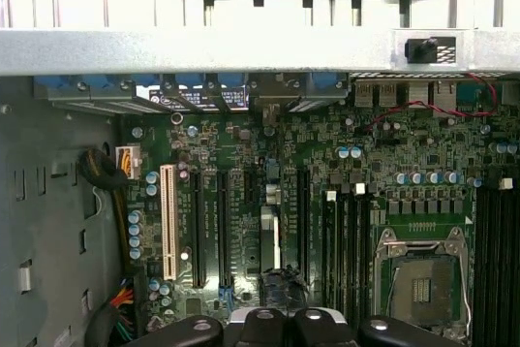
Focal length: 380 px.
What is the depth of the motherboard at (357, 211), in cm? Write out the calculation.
Physical span ~ 27.7 cm
Edge pixels: (128, 210), (482, 213)
Span in pixels = sqrt((482 - 128)**2 + (213 - 210)**2) = 354 px
Depth = focal length * physical span / span in pixels = 380 * 27.7 / 354 = 29.7 cm
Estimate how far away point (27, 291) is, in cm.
17.6
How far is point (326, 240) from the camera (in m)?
0.298
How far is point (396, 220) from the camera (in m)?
0.300
